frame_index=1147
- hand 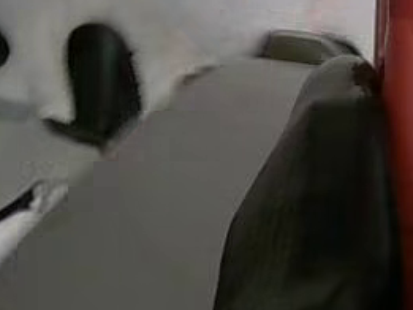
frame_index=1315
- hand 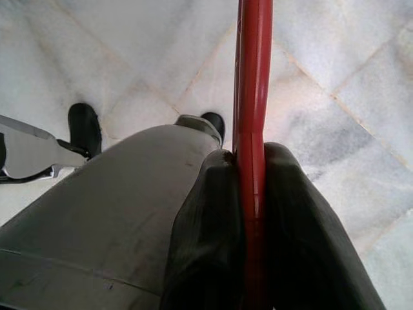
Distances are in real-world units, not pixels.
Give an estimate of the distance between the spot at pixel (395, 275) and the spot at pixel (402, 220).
0.149 metres
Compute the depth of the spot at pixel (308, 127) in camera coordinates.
0.594 metres
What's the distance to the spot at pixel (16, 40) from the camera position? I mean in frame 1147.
0.675 metres
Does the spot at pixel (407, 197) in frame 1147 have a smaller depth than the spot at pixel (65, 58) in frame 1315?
yes
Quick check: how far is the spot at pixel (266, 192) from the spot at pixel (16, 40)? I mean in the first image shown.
0.652 metres
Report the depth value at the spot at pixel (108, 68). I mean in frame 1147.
0.582 metres
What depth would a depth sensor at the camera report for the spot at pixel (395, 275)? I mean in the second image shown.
0.657 metres
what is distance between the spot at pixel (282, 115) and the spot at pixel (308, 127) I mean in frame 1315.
0.067 metres
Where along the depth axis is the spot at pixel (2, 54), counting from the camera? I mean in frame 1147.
0.670 metres
